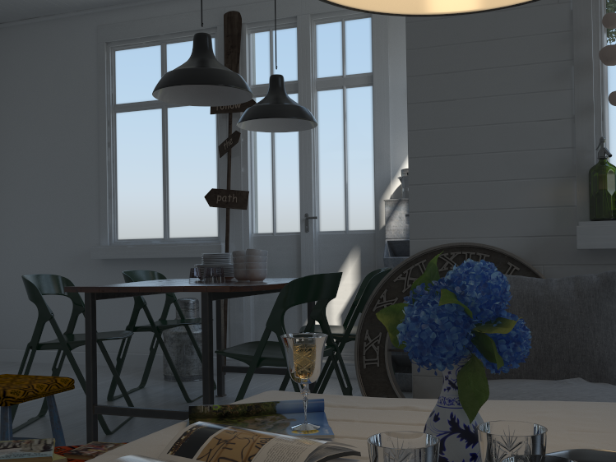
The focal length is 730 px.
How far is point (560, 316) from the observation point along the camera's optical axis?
3.05m

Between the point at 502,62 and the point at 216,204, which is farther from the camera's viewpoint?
the point at 216,204

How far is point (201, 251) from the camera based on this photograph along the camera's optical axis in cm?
693

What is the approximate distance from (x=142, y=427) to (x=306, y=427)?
11.5ft

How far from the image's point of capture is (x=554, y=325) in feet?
10.00

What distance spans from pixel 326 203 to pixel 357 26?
1625 mm

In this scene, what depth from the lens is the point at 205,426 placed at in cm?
136

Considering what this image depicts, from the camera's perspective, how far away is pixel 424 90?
3.95m

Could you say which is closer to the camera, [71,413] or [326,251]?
[71,413]

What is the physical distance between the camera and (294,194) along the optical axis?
6.84 meters

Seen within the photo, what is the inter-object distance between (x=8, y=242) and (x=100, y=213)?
1.24 meters

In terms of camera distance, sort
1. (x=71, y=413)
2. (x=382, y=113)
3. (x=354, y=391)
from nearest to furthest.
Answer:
(x=71, y=413)
(x=354, y=391)
(x=382, y=113)

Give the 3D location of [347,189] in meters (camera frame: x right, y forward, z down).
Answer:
(0.36, 6.64, -0.38)

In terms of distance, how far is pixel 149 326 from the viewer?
5544 mm

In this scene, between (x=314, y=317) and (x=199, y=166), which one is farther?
(x=199, y=166)

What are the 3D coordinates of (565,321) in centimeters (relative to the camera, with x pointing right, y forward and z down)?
(108, 304, 38)

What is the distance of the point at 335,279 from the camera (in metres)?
3.90

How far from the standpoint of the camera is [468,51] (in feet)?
12.7

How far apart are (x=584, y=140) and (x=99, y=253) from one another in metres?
5.14

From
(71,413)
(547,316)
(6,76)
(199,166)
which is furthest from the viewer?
(6,76)

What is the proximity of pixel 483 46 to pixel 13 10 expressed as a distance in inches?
223

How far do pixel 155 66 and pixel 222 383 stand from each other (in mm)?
3459

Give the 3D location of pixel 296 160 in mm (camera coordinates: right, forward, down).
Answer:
(-106, 6843, -657)
